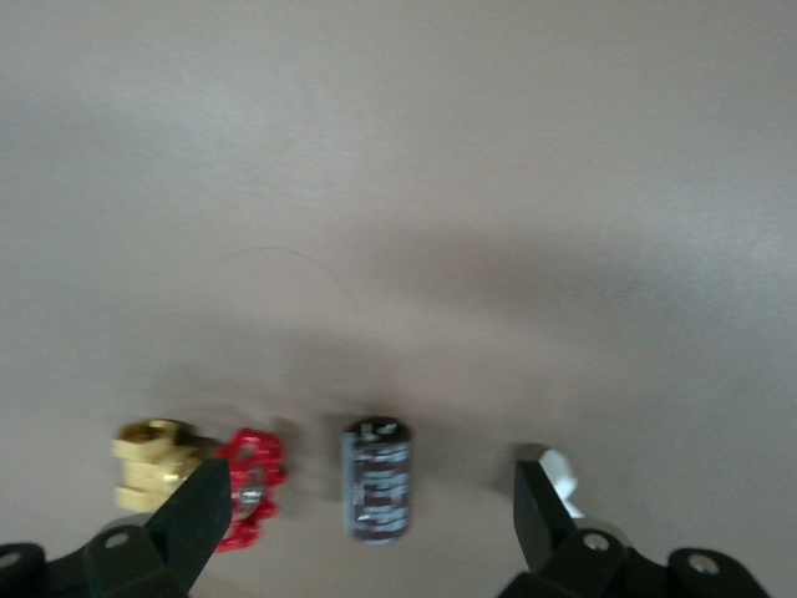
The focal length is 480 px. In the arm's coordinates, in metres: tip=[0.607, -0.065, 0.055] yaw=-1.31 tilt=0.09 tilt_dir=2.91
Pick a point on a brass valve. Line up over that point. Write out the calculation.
Brass valve: pixel (151, 470)
Going straight down, the gripper lands at: (381, 437)
Error right in the picture ≈ -0.102 m
Error up in the picture ≈ -0.016 m
Picture right, in the arm's axes = (cos(yaw), sin(yaw)) = (cos(-1.31), sin(-1.31)) = (0.258, -0.966)
Picture up, in the arm's axes = (-sin(yaw), cos(yaw)) = (0.966, 0.258)
Move = error right * picture right + error up * picture up = -0.102 * (0.258, -0.966) + (-0.016) * (0.966, 0.258) = (-0.042, 0.094) m
New position = tip + move = (0.607, -0.065) + (-0.042, 0.094) = (0.565, 0.029) m
Distance to move = sqrt((-0.042)^2 + 0.094^2) = 0.103 m
Lined up already (within 0.02 m)? 0.103 >= 0.02, so no
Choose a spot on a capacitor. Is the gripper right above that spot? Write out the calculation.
Capacitor: pixel (375, 482)
Going straight down, the gripper lands at: (381, 437)
Error right in the picture ≈ -0.003 m
Error up in the picture ≈ -0.018 m
Picture right, in the arm's axes = (cos(yaw), sin(yaw)) = (cos(-1.31), sin(-1.31)) = (0.258, -0.966)
Picture up, in the arm's axes = (-sin(yaw), cos(yaw)) = (0.966, 0.258)
Move = error right * picture right + error up * picture up = -0.003 * (0.258, -0.966) + (-0.018) * (0.966, 0.258) = (-0.018, -0.002) m
New position = tip + move = (0.607, -0.065) + (-0.018, -0.002) = (0.589, -0.067) m
Distance to move = sqrt((-0.018)^2 + (-0.002)^2) = 0.018 m
Lined up (within 0.02 m)? 0.018 < 0.02, so yes
